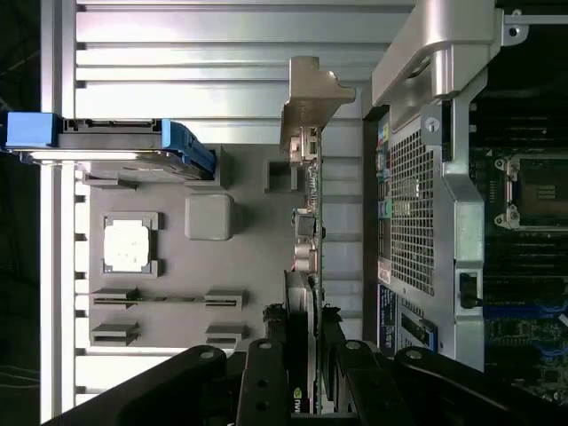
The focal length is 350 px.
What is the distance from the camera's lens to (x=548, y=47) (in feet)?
0.746

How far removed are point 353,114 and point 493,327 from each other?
253 mm

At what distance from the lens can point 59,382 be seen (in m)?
0.362

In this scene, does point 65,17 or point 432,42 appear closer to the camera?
point 432,42

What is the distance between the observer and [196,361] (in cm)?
9.8

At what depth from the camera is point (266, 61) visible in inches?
14.20

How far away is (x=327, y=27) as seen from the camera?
359 mm

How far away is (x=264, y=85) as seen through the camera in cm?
36.1

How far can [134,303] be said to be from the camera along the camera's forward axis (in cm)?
32.8

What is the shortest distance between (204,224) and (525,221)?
1.022 ft

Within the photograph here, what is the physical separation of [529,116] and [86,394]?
532mm

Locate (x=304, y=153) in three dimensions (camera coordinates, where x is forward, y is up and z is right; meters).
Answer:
(0.153, 0.028, 0.009)

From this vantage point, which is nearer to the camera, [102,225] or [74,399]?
[102,225]

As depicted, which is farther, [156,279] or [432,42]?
[156,279]

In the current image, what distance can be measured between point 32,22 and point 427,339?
1.530 m

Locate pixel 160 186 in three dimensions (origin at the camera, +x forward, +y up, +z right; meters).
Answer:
(0.353, 0.031, -0.124)

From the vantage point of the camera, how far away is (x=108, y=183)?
0.316m

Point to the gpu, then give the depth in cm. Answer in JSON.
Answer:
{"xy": [306, 232], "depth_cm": 15.9}
